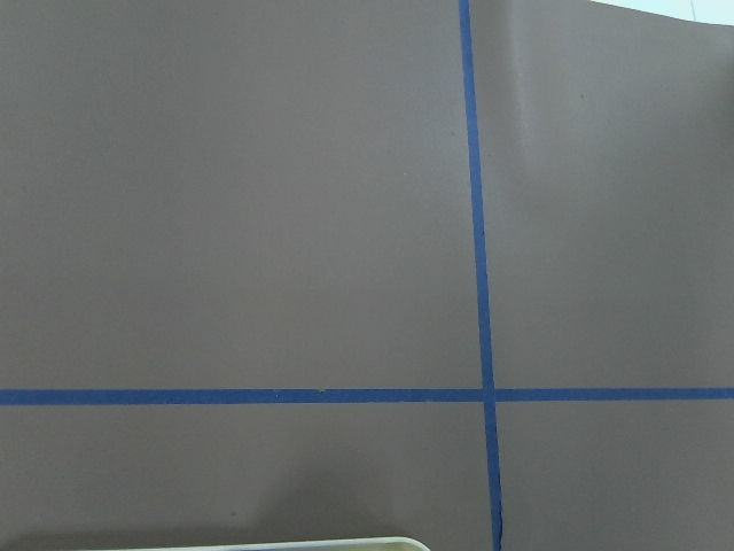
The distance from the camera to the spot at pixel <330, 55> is 46.0 centimeters.
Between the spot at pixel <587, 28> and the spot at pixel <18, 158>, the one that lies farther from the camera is the spot at pixel <587, 28>.
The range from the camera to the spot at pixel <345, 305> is 41.3 centimeters.
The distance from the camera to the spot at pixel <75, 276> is 37.1 centimeters.
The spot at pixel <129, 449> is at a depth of 35.5 centimeters.
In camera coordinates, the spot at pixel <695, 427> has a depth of 46.3 centimeters.
